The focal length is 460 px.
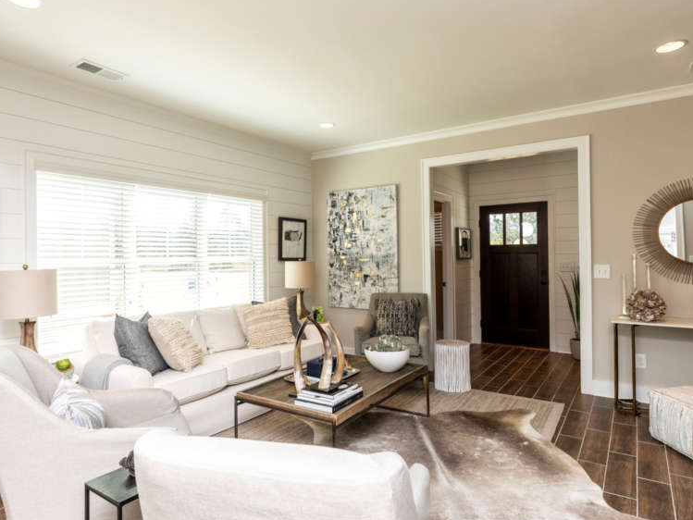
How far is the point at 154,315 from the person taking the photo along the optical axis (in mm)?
3965

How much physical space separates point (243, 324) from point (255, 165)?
1.84 metres

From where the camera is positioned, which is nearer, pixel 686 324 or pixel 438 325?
pixel 686 324

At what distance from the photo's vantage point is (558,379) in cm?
477

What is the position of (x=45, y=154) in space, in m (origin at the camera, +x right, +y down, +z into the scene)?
(-2.17, -0.77, 3.20)

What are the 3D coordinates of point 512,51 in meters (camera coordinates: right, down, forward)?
(1.09, -1.38, 3.07)

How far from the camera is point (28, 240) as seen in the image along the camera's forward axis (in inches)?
121

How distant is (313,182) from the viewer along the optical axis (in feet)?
19.4

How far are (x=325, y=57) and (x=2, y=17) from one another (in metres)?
1.88

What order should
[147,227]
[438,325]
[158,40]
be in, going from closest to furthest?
[158,40] < [147,227] < [438,325]

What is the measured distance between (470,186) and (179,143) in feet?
13.8

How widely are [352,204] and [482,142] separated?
1.65 m

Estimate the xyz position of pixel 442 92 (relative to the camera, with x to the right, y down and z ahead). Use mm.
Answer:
(789, -1384, 3815)

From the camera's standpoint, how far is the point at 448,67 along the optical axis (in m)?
3.29

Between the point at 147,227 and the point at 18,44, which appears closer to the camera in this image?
the point at 18,44

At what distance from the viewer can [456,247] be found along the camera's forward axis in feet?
20.6

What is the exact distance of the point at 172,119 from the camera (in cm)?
413

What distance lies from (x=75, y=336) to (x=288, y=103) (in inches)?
100

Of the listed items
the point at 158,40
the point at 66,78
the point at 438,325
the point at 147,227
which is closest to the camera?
the point at 158,40

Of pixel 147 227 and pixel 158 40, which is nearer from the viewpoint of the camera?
pixel 158 40

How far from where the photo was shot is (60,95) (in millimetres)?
3307

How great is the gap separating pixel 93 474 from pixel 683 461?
3.26 m

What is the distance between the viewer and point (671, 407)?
3050 millimetres
